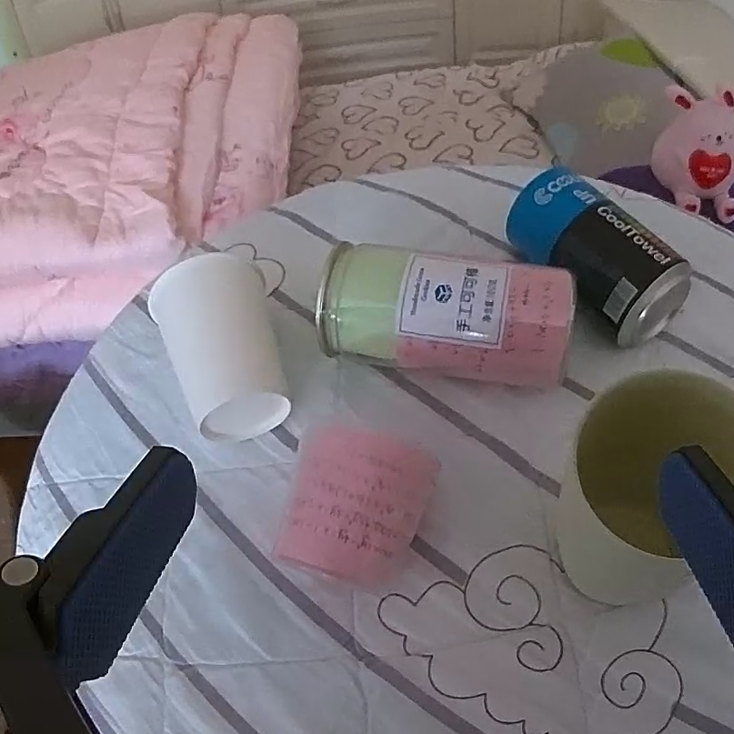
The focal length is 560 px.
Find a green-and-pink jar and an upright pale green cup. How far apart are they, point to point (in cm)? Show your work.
Green-and-pink jar: at (445, 315), depth ≈ 27.6 cm
Upright pale green cup: at (627, 510), depth ≈ 24.5 cm
Offset in the image plane ≈ 12.9 cm
Depth offset = 27.6 − 24.5 = 3.1 cm
Total distance = √(offset in the image plane² + depth offset²) = √(12.9² + 3.1²) = 13.3 cm
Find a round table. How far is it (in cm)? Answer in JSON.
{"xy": [527, 719], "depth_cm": 18.8}
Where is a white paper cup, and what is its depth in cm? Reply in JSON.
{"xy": [222, 342], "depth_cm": 27.2}
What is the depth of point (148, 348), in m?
0.34
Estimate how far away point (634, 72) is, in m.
1.11
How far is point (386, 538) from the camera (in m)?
0.21
